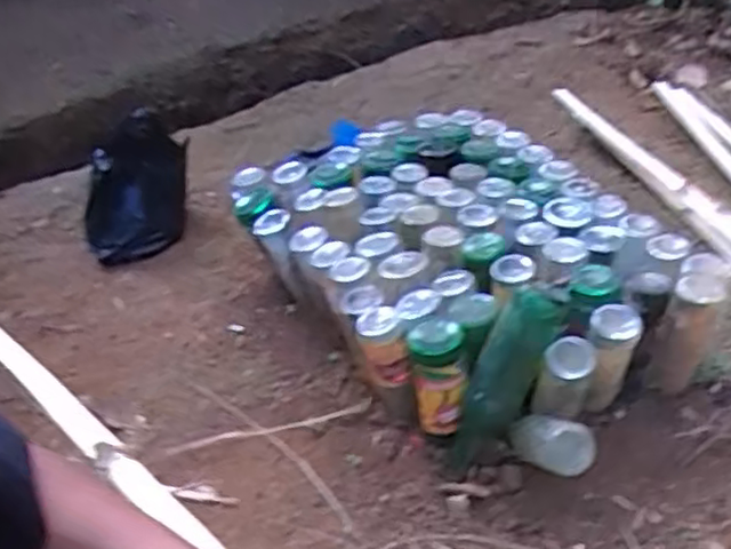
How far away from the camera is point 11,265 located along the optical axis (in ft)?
5.418

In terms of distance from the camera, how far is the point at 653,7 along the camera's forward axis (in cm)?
248.1

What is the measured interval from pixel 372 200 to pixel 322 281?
19.7 centimetres

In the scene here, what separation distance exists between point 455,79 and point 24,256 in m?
1.238

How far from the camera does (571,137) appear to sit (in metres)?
1.788

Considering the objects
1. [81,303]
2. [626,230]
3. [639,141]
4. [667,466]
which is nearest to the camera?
[667,466]

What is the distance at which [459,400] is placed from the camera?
1000 millimetres

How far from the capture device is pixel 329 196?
1.284m

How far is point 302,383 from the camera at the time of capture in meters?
1.209

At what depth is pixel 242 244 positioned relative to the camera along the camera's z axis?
162.7cm

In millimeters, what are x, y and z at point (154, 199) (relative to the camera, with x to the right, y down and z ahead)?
(-447, -159, 1650)

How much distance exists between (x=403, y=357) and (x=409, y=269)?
150 millimetres

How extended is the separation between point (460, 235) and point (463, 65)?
128.7 cm

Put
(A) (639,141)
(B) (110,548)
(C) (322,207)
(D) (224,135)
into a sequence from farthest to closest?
(D) (224,135), (A) (639,141), (C) (322,207), (B) (110,548)

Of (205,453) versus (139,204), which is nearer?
(205,453)

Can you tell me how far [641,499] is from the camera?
98.8 centimetres

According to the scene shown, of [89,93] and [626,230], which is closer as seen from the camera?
[626,230]

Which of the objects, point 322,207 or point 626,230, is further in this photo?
point 322,207

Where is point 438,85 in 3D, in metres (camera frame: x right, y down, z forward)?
(0.205, -0.535, 2.201)

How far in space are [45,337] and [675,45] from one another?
1807mm

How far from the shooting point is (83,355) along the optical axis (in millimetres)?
1404

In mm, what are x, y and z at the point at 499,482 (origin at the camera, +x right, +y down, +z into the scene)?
(172, 265, 995)

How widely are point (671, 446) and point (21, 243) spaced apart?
4.600 ft
